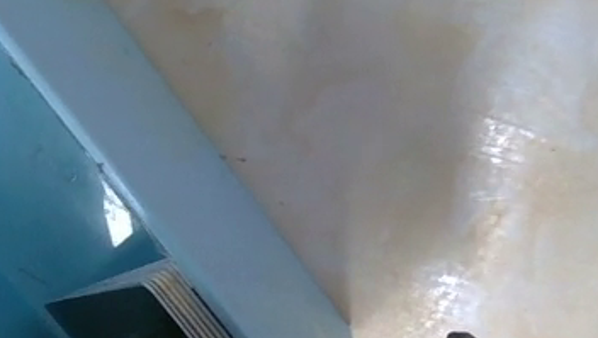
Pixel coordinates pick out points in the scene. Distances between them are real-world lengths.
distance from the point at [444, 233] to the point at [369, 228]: 2.0 cm
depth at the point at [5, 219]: 20.6 cm
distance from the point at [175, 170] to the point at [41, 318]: 8.4 cm
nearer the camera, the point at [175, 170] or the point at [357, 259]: The point at [175, 170]
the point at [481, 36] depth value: 18.3 cm
